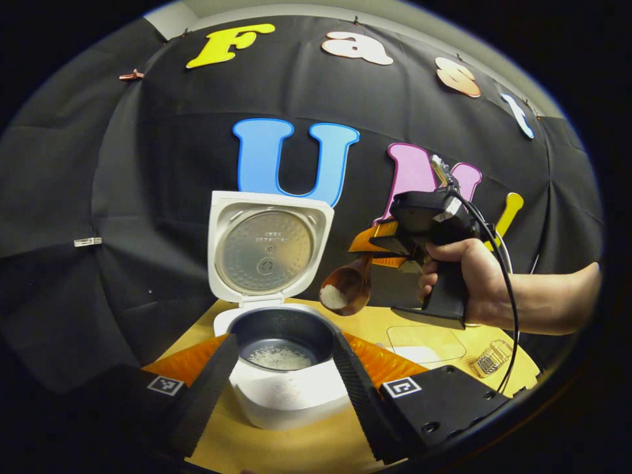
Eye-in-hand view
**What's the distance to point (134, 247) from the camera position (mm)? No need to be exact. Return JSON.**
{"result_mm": 514}

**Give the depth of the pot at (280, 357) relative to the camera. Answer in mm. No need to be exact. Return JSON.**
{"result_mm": 387}

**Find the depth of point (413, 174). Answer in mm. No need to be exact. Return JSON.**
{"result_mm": 537}

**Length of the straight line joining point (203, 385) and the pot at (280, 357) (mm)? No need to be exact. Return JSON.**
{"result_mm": 390}

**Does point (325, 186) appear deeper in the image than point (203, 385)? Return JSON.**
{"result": true}

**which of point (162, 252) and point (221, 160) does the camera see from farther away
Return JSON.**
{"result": "point (162, 252)"}

